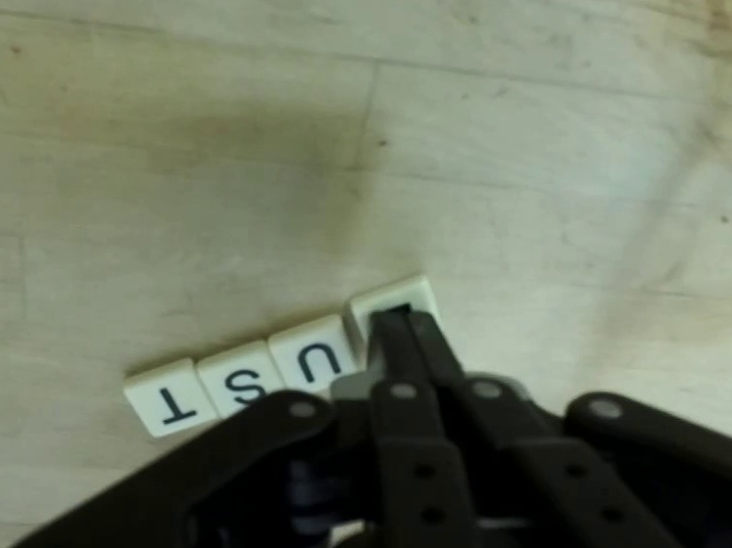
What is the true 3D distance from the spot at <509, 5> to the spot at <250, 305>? 8.3 cm
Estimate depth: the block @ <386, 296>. 17.2 cm
